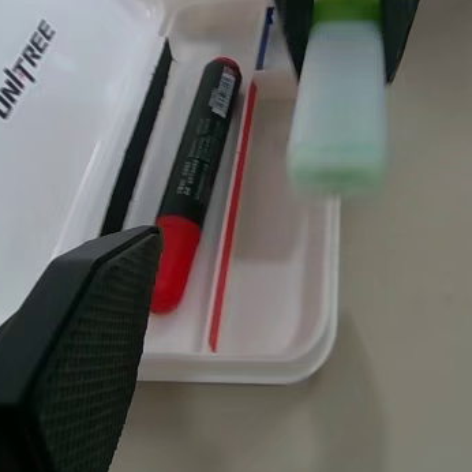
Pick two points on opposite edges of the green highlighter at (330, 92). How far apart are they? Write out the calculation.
True size ≈ 2.6 cm
Opposite edges: (298, 92), (385, 92)
Apparent size = 385 - 298 = 87 px
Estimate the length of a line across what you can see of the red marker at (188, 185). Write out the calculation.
True size ≈ 1.7 cm
Opposite edges: (168, 180), (211, 192)
Apparent size = √((211 - 168)² + (192 - 180)²) = 45 px
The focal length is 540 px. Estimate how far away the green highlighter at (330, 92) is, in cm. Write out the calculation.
Distance from the camera = focal length × true size / apparent size = 540 × 2.6 / 87 = 16.1 cm
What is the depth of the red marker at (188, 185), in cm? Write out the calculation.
Distance from the camera = focal length × true size / apparent size = 540 × 1.7 / 45 = 20.4 cm
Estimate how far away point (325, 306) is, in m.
0.169
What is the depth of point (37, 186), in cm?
19.0
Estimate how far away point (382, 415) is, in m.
0.160
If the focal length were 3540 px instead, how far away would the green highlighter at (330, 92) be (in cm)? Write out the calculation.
Distance from the camera = focal length × true size / apparent size = 3540 × 2.6 / 87 = 105.8 cm
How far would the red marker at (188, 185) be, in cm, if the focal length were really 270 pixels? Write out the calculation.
Distance from the camera = focal length × true size / apparent size = 270 × 1.7 / 45 = 10.2 cm
